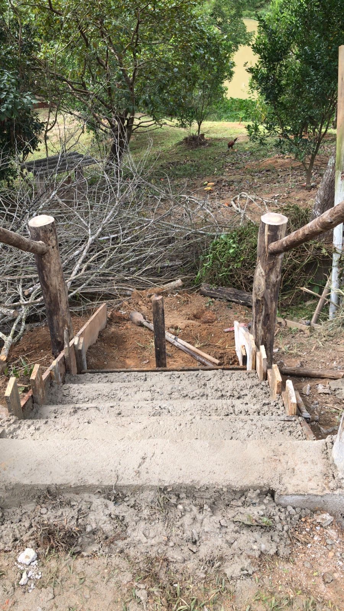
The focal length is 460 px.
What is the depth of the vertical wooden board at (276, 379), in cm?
286.5
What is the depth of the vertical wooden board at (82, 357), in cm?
366.4
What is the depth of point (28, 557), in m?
1.82
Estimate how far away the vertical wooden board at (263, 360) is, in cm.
317.2
